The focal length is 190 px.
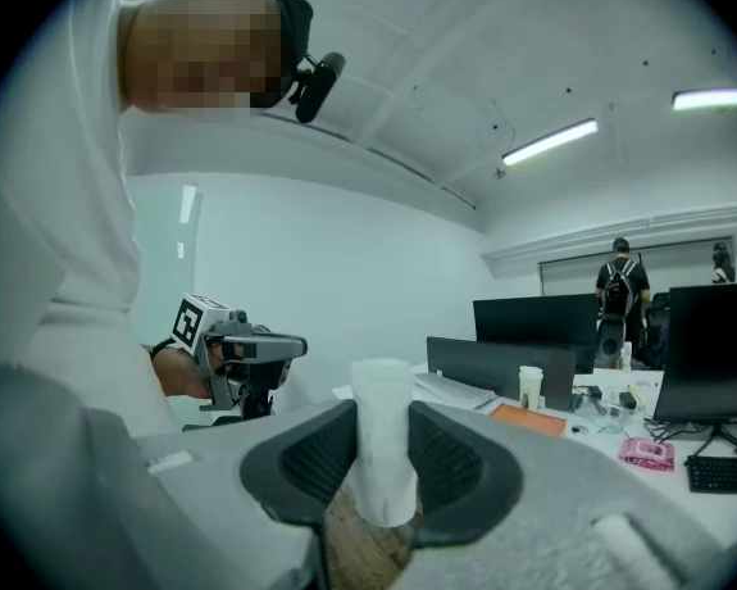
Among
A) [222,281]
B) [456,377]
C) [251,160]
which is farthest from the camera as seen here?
[251,160]

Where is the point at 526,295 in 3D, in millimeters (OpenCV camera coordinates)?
(2992, -14, 3013)

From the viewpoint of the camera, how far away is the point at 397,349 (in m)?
2.077

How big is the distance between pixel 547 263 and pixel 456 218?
6.379ft

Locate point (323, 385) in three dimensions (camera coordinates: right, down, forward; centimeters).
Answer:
(-41.9, 81.9, 165.0)

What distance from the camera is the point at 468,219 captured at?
337.8 cm

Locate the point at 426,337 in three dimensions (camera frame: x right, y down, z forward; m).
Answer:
(0.717, 0.537, 2.306)

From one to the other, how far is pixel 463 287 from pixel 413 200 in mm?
1548

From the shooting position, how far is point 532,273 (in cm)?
289.8

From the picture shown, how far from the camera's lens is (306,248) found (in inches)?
69.57

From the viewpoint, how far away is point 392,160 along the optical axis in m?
2.619

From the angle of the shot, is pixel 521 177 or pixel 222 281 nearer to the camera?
pixel 222 281

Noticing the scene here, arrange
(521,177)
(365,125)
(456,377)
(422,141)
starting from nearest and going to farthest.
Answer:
(456,377)
(365,125)
(422,141)
(521,177)

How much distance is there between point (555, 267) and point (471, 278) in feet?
5.625

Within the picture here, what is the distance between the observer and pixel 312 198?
186.6 centimetres

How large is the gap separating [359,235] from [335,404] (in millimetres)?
2093

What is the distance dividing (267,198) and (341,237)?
0.822m

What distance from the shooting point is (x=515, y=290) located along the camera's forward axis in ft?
10.442

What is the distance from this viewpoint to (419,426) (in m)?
0.083

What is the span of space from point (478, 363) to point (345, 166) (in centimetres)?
248.9

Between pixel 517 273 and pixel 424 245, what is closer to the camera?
pixel 424 245

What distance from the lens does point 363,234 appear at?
6.857 feet

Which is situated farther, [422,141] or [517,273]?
[517,273]
